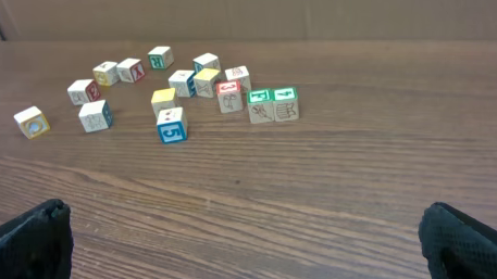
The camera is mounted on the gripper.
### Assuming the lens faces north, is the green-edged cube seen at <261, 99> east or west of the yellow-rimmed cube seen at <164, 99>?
East.

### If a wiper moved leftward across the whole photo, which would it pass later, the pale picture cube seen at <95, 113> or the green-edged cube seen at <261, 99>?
The pale picture cube.

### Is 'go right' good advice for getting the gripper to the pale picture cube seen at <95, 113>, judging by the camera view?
No.

